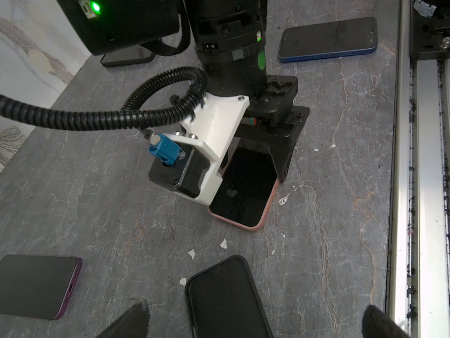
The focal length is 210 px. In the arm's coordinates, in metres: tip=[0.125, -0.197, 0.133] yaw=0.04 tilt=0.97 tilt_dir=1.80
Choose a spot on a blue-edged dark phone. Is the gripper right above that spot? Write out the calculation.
Blue-edged dark phone: pixel (328, 40)
Spot straight below the gripper: (288, 310)
Error right in the image ≈ 0.093 m
Error up in the image ≈ 0.352 m
Image right, in the arm's axes = (cos(yaw), sin(yaw)) = (cos(0.04), sin(0.04)) = (0.999, 0.040)
Image up, in the arm's axes = (-sin(yaw), cos(yaw)) = (-0.040, 0.999)
Move = error right × image right + error up × image up = 0.093 × (0.999, 0.040) + 0.352 × (-0.040, 0.999) = (0.079, 0.355) m
New position = tip + move = (0.125, -0.197) + (0.079, 0.355) = (0.204, 0.158) m
Length of the move = √(0.079² + 0.355²) = 0.364 m
Lined up (within 0.02 m)? 0.364 ≥ 0.02, so no
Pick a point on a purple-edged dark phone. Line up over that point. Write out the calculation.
Purple-edged dark phone: pixel (30, 286)
Spot straight below the gripper: (288, 310)
Error right in the image ≈ -0.343 m
Error up in the image ≈ 0.030 m
Image right, in the arm's axes = (cos(yaw), sin(yaw)) = (cos(0.04), sin(0.04)) = (0.999, 0.040)
Image up, in the arm's axes = (-sin(yaw), cos(yaw)) = (-0.040, 0.999)
Move = error right × image right + error up × image up = -0.343 × (0.999, 0.040) + 0.030 × (-0.040, 0.999) = (-0.344, 0.016) m
New position = tip + move = (0.125, -0.197) + (-0.344, 0.016) = (-0.219, -0.181) m
Length of the move = √((-0.344)² + 0.016²) = 0.344 m
Lined up before the move (within 0.02 m)? 0.344 ≥ 0.02, so no
